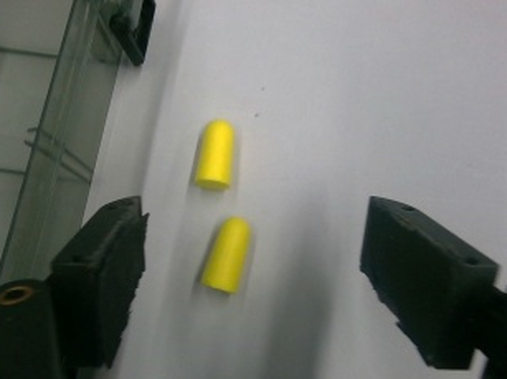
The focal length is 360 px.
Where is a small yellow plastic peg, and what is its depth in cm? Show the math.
Pixel: (223, 269)
Edges: (217, 289), (241, 217)
Size in pixels = √((241 − 217)² + (289 − 217)²) = 76 px
Actual size ≈ 2.5 cm
Depth = focal length × actual size ÷ size in pixels = 360 × 2.5 ÷ 76 = 11.8 cm
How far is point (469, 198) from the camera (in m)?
0.130
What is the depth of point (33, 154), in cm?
9.0
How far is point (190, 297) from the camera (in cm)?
12.4
